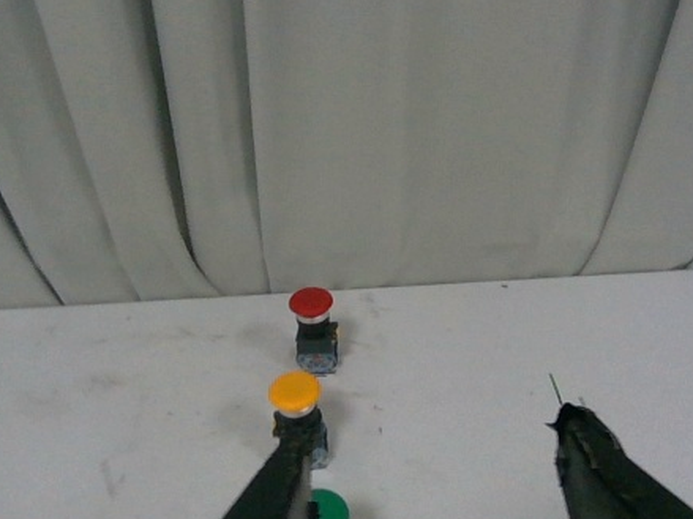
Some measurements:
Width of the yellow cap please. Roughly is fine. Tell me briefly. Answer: About 0.04 m.
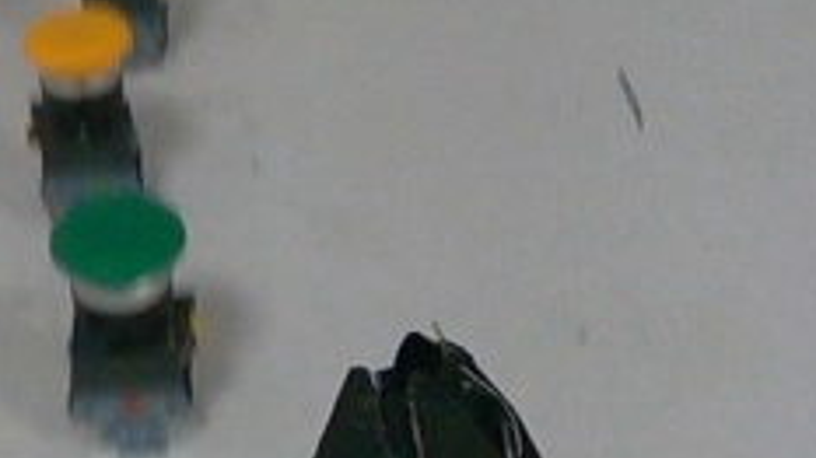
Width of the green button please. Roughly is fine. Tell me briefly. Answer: About 0.04 m.
